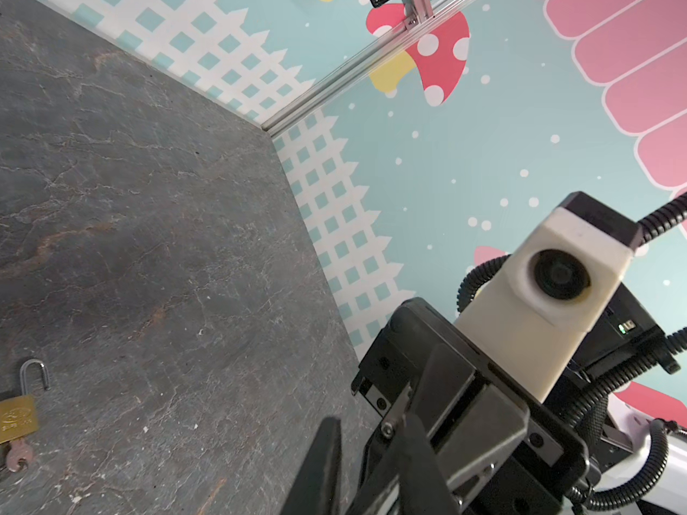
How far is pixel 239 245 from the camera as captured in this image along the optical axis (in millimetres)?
570

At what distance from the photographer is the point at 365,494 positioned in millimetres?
113

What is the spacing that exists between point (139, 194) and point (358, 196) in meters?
0.469

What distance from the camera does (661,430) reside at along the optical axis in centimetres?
27.9

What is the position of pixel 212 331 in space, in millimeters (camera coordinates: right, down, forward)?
(-155, 81, 454)

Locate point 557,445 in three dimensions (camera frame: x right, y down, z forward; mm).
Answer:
(90, 73, 152)

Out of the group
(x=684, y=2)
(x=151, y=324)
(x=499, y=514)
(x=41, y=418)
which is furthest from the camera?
(x=684, y=2)

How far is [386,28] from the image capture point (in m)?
0.758

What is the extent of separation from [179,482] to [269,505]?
117mm

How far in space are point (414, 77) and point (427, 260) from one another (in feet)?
1.242

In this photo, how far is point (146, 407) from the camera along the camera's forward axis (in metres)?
0.351

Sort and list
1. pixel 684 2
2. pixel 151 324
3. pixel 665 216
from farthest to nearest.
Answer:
pixel 684 2, pixel 151 324, pixel 665 216

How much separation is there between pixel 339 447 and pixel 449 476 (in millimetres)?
56

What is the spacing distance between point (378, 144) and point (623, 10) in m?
0.515

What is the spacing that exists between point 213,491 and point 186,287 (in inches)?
7.89

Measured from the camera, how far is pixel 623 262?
119mm

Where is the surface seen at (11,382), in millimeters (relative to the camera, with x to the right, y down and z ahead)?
(-232, 81, 278)

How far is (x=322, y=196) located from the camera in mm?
854

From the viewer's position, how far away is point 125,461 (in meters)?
0.319

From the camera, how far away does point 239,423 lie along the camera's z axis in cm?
43.4

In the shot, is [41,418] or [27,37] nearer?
[41,418]

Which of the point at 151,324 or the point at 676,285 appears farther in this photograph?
the point at 676,285
